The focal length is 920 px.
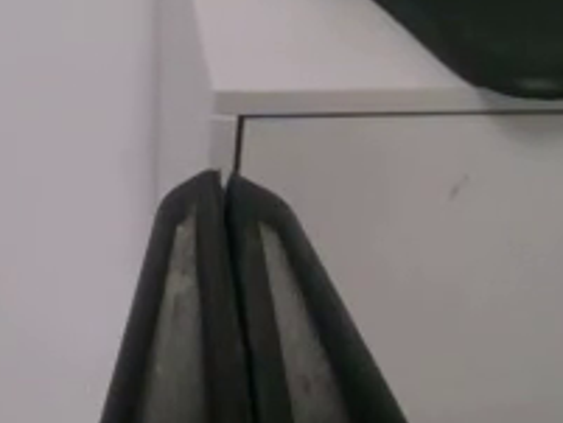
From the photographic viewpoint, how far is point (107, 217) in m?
0.60

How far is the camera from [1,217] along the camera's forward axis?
581mm

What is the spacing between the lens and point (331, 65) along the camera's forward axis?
29.1 centimetres

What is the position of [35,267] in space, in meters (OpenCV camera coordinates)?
(-0.172, 0.038, 0.611)

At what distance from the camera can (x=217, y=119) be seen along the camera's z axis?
0.28 meters

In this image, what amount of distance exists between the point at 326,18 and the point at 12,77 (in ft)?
0.89

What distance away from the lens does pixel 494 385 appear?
382 mm

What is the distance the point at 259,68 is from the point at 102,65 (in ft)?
0.88

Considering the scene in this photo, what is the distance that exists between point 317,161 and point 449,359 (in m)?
0.12

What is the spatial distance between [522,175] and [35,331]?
0.43m

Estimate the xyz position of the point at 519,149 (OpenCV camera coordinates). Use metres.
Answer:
(0.074, -0.020, 0.309)

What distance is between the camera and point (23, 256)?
0.60 meters

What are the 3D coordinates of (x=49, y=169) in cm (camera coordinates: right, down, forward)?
(-15.0, -2.7, 56.6)

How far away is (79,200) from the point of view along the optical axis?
58.5 centimetres

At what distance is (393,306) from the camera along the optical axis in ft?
1.12

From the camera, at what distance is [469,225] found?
1.067 feet
